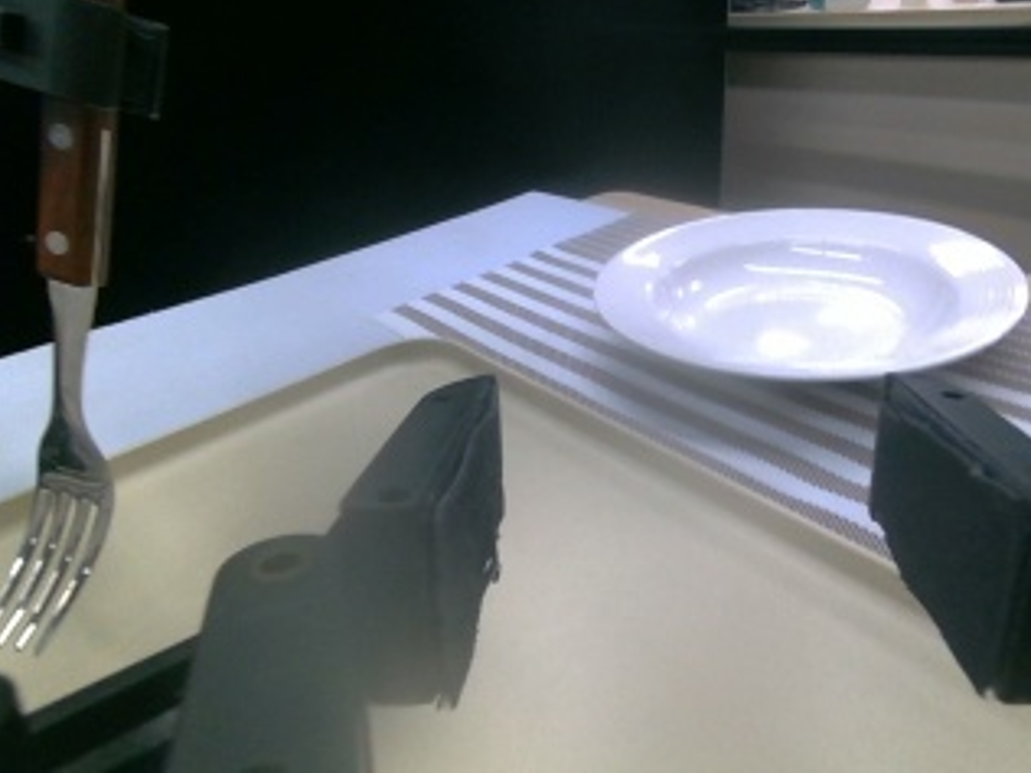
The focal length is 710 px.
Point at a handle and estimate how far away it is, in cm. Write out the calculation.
Location: (76, 128)
Endpoints: (73, 282), (79, 106)
Size in the image = sqrt((79 - 73)**2 + (282 - 106)**2) = 176 px
True size ~ 4.4 cm
Distance from the camera = focal length * true size / size in the image = 710 * 4.4 / 176 = 17.8 cm
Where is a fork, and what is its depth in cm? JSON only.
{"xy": [70, 503], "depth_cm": 21.2}
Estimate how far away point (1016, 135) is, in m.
1.288
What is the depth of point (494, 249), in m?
0.534
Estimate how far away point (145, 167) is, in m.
0.649
